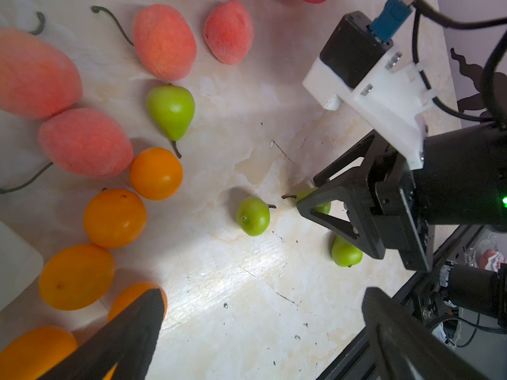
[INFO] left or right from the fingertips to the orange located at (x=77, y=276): left
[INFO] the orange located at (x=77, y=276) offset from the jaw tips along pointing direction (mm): 18
